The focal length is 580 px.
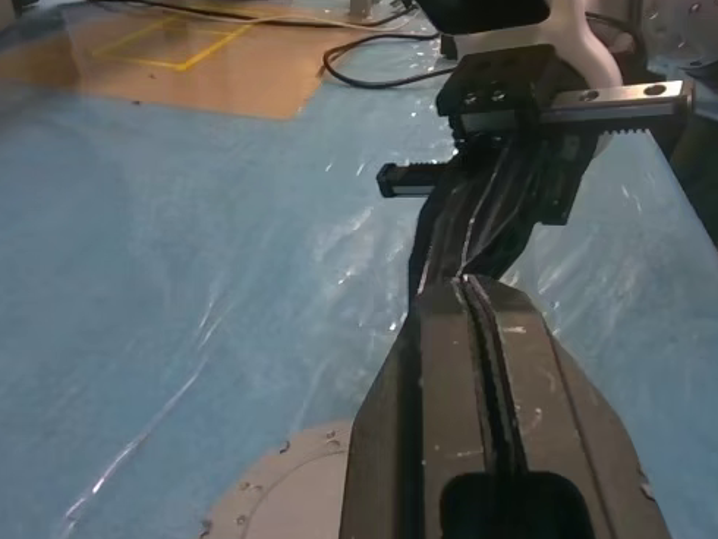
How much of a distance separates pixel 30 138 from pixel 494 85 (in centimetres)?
42.0

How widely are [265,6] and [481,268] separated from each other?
81.9 cm

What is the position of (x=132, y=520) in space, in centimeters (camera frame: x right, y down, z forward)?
(-8.2, 9.1, 21.7)

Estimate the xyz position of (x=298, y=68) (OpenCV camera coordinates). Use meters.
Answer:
(-0.067, -0.226, 0.642)

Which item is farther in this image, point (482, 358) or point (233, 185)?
point (233, 185)

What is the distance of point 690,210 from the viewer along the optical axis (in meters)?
0.431

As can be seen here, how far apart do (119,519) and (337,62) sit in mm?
560

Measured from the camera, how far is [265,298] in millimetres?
321

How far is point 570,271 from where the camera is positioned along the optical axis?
359 millimetres

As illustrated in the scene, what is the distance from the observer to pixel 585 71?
7.30 inches

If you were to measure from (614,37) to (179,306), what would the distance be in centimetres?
24.4

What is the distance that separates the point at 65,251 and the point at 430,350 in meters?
0.333

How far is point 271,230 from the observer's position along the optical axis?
0.377m

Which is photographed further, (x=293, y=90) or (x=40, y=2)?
(x=40, y=2)

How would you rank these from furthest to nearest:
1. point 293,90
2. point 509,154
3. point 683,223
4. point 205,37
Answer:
1. point 205,37
2. point 293,90
3. point 683,223
4. point 509,154

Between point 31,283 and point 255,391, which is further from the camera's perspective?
point 31,283

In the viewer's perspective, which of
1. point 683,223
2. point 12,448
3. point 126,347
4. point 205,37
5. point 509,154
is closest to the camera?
point 509,154

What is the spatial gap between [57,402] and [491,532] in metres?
0.246

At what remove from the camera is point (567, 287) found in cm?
34.7

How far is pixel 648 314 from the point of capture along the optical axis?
32.7 cm

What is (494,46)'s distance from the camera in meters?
0.193

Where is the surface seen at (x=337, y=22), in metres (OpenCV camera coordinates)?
(-0.029, -0.349, 0.802)

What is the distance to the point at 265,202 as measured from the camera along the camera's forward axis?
40.7 centimetres
